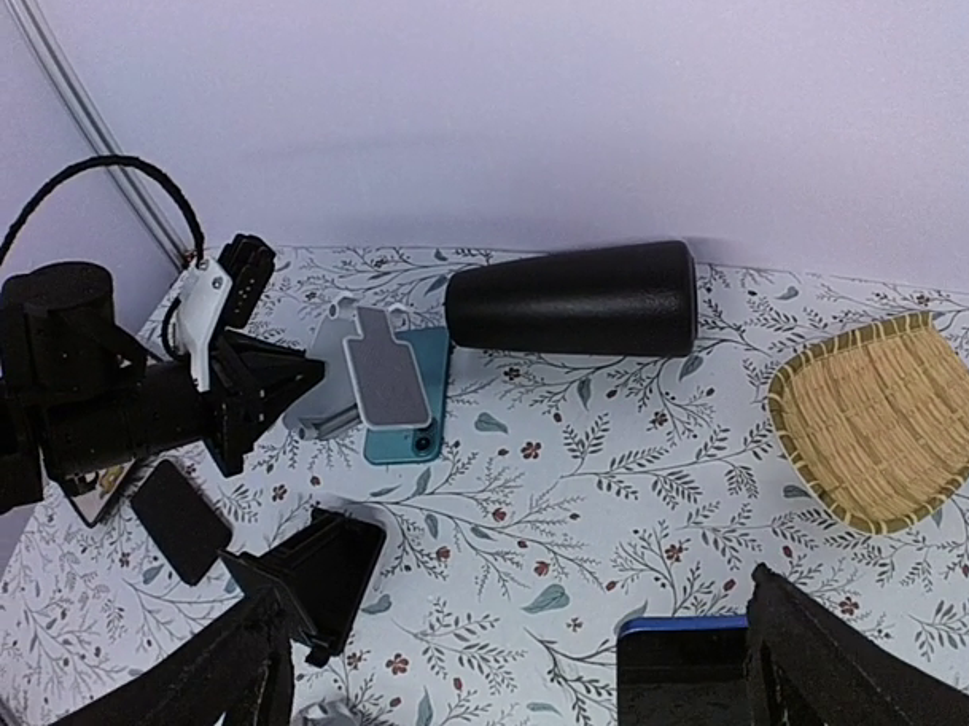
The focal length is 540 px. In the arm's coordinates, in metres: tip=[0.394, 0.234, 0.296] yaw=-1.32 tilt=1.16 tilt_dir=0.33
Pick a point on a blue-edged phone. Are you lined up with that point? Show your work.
Blue-edged phone: pixel (677, 663)
Going straight down, the gripper lands at: (602, 694)
Gap right in the picture ≈ 0.040 m
Gap up in the picture ≈ 0.003 m
Picture right, in the arm's axes = (cos(yaw), sin(yaw)) = (cos(-1.32), sin(-1.32)) = (0.248, -0.969)
Picture up, in the arm's axes = (-sin(yaw), cos(yaw)) = (0.969, 0.248)
Move = gap right · picture right + gap up · picture up = 0.040 · (0.248, -0.969) + 0.003 · (0.969, 0.248) = (0.013, -0.038) m
Goal = tip + move = (0.394, 0.234) + (0.013, -0.038) = (0.407, 0.196) m
Length of the move = √(0.013² + (-0.038)²) = 0.040 m
Lined up (within 0.02 m)? 0.040 ≥ 0.02, so no
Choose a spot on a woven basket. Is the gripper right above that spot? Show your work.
Woven basket: pixel (885, 422)
Going straight down, the gripper lands at: (602, 694)
Gap right in the picture ≈ 0.256 m
Gap up in the picture ≈ 0.167 m
Picture right, in the arm's axes = (cos(yaw), sin(yaw)) = (cos(-1.32), sin(-1.32)) = (0.248, -0.969)
Picture up, in the arm's axes = (-sin(yaw), cos(yaw)) = (0.969, 0.248)
Move = gap right · picture right + gap up · picture up = 0.256 · (0.248, -0.969) + 0.167 · (0.969, 0.248) = (0.225, -0.207) m
Goal = tip + move = (0.394, 0.234) + (0.225, -0.207) = (0.619, 0.027) m
Length of the move = √(0.225² + (-0.207)²) = 0.306 m
Lined up (within 0.02 m)? 0.306 ≥ 0.02, so no
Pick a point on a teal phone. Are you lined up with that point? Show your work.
Teal phone: pixel (387, 446)
Going straight down, the gripper lands at: (602, 694)
Gap right in the picture ≈ -0.167 m
Gap up in the picture ≈ 0.212 m
Picture right, in the arm's axes = (cos(yaw), sin(yaw)) = (cos(-1.32), sin(-1.32)) = (0.248, -0.969)
Picture up, in the arm's axes = (-sin(yaw), cos(yaw)) = (0.969, 0.248)
Move = gap right · picture right + gap up · picture up = -0.167 · (0.248, -0.969) + 0.212 · (0.969, 0.248) = (0.164, 0.214) m
Goal = tip + move = (0.394, 0.234) + (0.164, 0.214) = (0.558, 0.448) m
Length of the move = √(0.164² + 0.214²) = 0.270 m
Lined up (within 0.02 m)? 0.270 ≥ 0.02, so no
